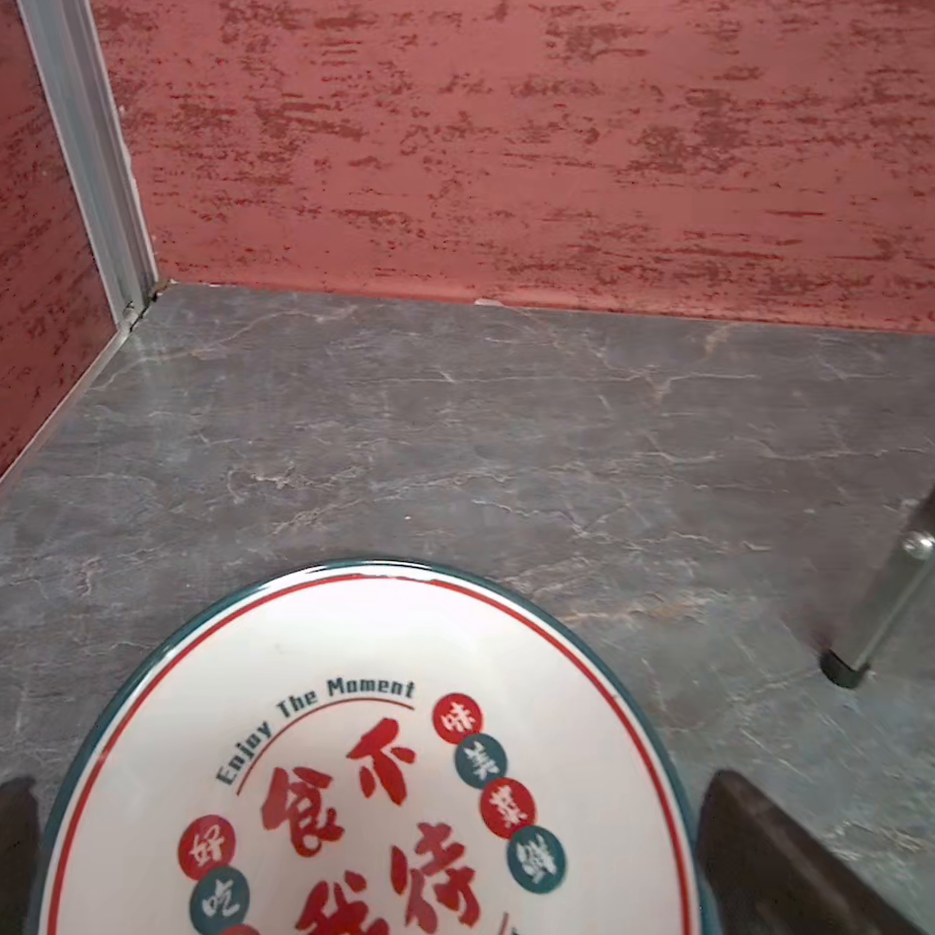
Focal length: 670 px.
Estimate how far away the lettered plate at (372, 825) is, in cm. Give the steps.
Real size ≈ 19.9 cm
Opposite edges: (59, 795), (681, 795)
Size in pixels = 681 - 59 = 622 px
Distance = focal length · real size / size in pixels = 670 · 19.9 / 622 = 21.4 cm
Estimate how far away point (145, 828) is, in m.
0.22
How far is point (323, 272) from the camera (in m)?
0.56
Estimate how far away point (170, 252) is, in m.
0.58
